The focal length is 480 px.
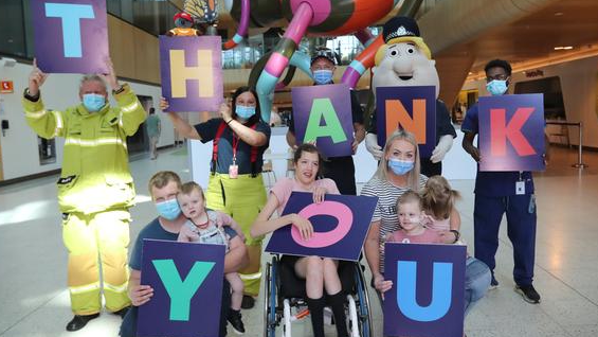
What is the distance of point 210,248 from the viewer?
1.95 metres

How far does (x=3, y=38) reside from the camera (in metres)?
8.51

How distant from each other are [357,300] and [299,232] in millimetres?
418

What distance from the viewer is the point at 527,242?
9.20 ft

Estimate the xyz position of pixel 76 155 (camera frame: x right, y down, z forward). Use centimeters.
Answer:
(-119, -7, 261)

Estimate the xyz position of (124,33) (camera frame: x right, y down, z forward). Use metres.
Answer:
(-4.86, -3.76, 13.52)

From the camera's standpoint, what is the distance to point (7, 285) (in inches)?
135

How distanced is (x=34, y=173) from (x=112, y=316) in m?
7.96

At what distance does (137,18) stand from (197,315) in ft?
47.8

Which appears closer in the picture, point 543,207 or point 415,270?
point 415,270

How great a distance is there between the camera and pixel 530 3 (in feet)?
18.7

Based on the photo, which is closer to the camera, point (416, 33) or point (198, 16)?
point (416, 33)

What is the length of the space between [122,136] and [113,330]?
1066mm

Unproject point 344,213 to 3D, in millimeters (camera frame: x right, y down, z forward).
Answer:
(200, 197, 2094)

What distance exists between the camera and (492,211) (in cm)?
287

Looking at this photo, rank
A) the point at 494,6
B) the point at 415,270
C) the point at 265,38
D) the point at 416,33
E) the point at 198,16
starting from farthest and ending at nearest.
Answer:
the point at 265,38
the point at 198,16
the point at 494,6
the point at 416,33
the point at 415,270

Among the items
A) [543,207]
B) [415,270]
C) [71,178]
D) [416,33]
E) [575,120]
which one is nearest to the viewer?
[415,270]

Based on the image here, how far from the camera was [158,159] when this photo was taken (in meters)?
13.1

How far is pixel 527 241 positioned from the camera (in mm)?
2802

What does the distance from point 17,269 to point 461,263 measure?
11.2 feet

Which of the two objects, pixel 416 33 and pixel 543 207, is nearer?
pixel 416 33

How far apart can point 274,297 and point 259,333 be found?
0.65 meters

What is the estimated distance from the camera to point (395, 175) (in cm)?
237
